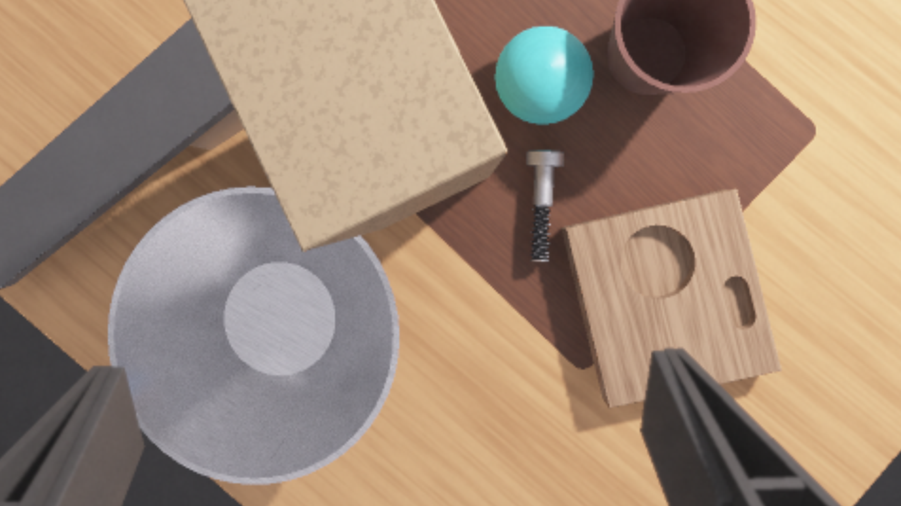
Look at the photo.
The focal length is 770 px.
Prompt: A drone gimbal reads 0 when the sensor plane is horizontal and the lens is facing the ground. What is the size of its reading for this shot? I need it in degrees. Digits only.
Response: 4

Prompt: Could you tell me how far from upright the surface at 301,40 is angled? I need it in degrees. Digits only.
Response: 90

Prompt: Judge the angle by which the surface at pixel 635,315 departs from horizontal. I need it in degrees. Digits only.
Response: 0

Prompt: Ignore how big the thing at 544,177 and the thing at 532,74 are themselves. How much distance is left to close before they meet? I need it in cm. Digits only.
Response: 1.5

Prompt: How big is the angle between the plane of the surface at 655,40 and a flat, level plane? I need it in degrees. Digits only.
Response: 0

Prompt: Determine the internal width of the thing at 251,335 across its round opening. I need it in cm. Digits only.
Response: 15.6

